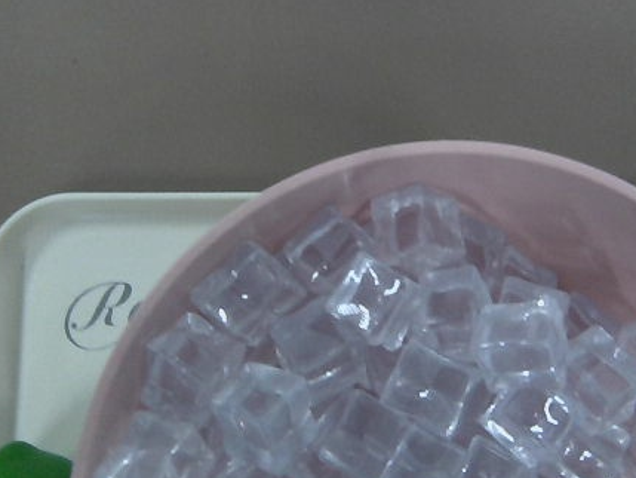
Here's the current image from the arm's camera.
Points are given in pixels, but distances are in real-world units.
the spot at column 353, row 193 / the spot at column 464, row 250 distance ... 3.7 cm
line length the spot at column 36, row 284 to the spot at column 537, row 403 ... 19.2 cm
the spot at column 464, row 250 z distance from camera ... 20.4 cm
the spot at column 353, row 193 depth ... 20.1 cm
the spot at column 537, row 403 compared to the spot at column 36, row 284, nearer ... The spot at column 537, row 403
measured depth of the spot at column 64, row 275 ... 27.5 cm
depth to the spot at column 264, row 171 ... 27.3 cm
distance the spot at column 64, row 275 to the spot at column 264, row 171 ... 8.7 cm
